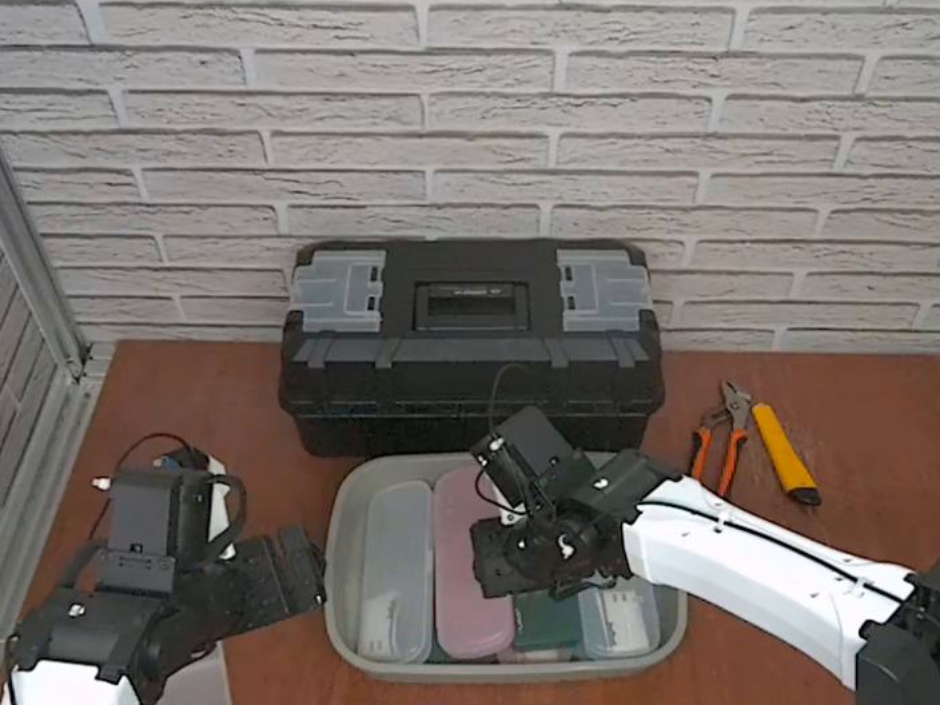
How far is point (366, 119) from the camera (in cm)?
102.5
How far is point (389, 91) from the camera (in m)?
0.996
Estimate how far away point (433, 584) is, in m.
0.972
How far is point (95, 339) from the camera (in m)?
1.259
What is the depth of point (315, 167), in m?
1.070
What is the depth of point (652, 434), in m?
1.133
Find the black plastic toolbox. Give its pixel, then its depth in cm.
(490, 342), 99.8 cm
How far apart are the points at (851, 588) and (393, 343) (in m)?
0.580
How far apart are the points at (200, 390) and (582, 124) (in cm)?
57.3
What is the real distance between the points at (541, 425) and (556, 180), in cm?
45.4
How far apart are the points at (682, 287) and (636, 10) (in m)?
0.369
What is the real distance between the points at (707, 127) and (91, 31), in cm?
63.0
